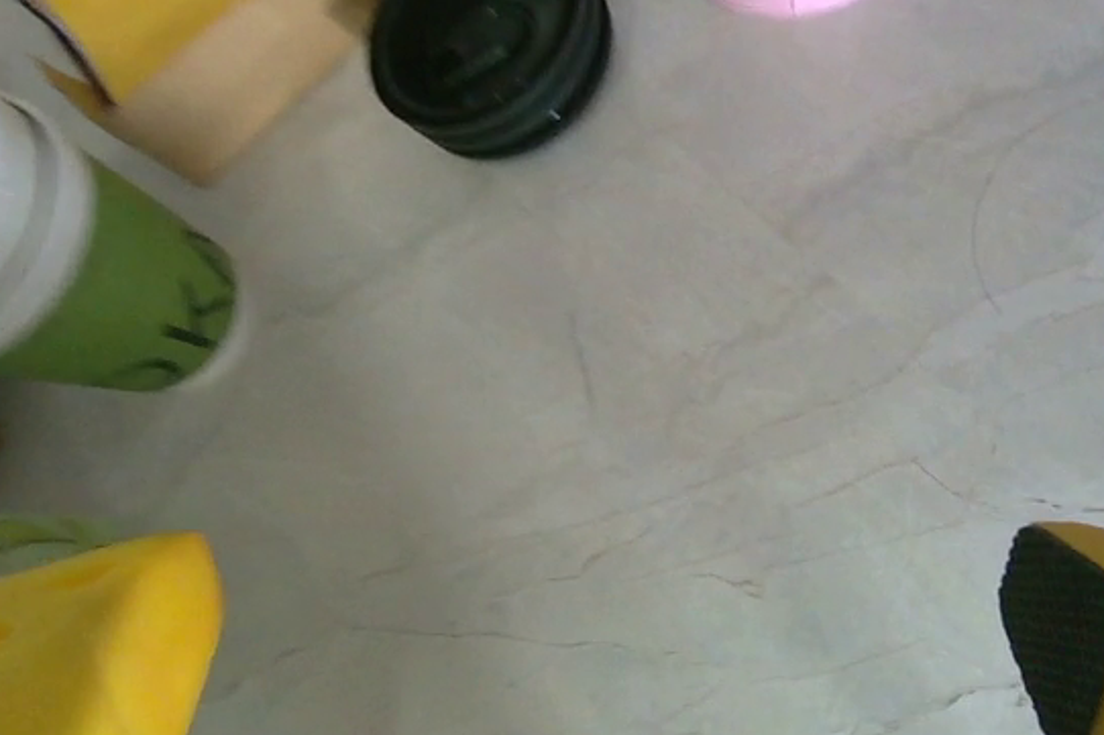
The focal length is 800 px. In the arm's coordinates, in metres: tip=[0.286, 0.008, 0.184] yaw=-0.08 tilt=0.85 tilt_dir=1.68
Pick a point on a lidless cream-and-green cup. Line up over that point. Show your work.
Lidless cream-and-green cup: pixel (80, 279)
Where the gripper would land: (731, 580)
Error right in the picture ≈ -0.181 m
Error up in the picture ≈ 0.085 m
Picture right, in the arm's axes = (cos(yaw), sin(yaw)) = (cos(-0.08), sin(-0.08)) = (0.997, -0.080)
Picture up, in the arm's axes = (-sin(yaw), cos(yaw)) = (0.080, 0.997)
Move = error right × picture right + error up × picture up = -0.181 × (0.997, -0.080) + 0.085 × (0.080, 0.997) = (-0.174, 0.099) m
New position = tip + move = (0.286, 0.008) + (-0.174, 0.099) = (0.112, 0.107) m
Length of the move = √((-0.174)² + 0.099²) = 0.200 m
Lined up already (within 0.02 m)? 0.200 ≥ 0.02, so no
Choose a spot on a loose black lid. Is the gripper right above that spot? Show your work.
Loose black lid: pixel (491, 33)
Where the gripper would land: (731, 580)
Error right in the picture ≈ -0.076 m
Error up in the picture ≈ 0.197 m
Picture right, in the arm's axes = (cos(yaw), sin(yaw)) = (cos(-0.08), sin(-0.08)) = (0.997, -0.080)
Picture up, in the arm's axes = (-sin(yaw), cos(yaw)) = (0.080, 0.997)
Move = error right × picture right + error up × picture up = -0.076 × (0.997, -0.080) + 0.197 × (0.080, 0.997) = (-0.060, 0.202) m
New position = tip + move = (0.286, 0.008) + (-0.060, 0.202) = (0.226, 0.210) m
Length of the move = √((-0.060)² + 0.202²) = 0.211 m
Lined up (within 0.02 m)? 0.211 ≥ 0.02, so no
